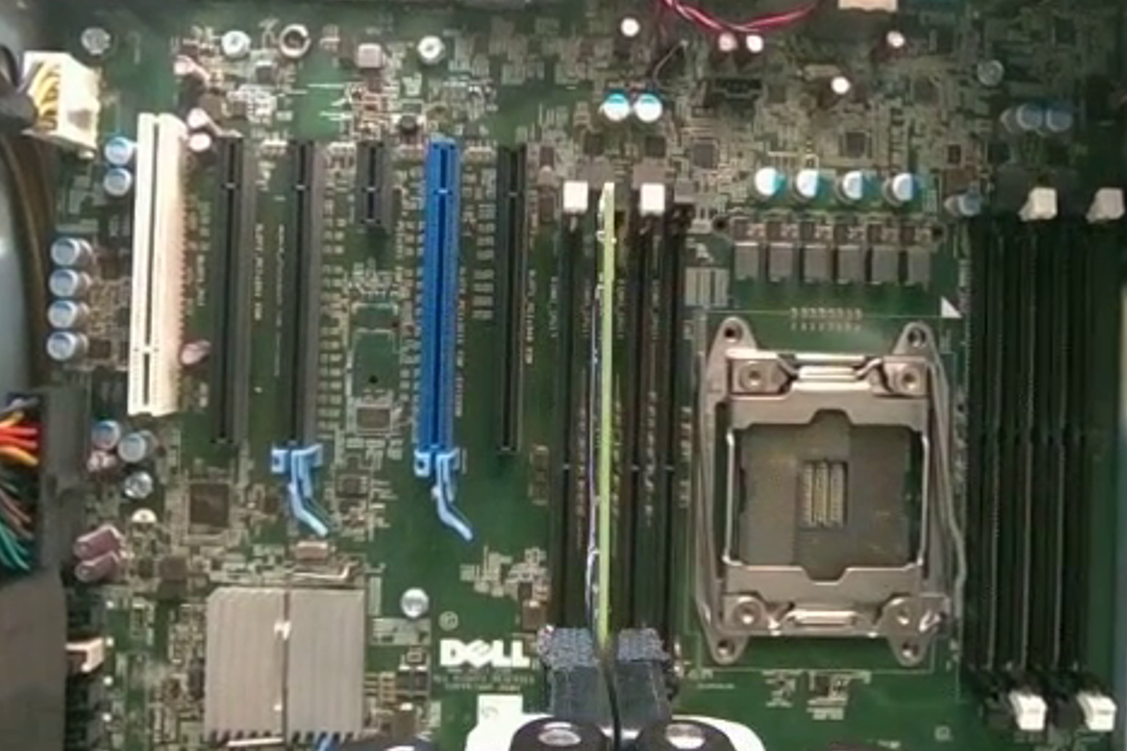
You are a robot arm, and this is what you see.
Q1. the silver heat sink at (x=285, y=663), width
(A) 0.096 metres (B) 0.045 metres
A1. (B)

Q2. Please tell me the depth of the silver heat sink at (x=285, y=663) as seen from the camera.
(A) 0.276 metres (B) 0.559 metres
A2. (A)

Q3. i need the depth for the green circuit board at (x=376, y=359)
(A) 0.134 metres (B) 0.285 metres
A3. (B)

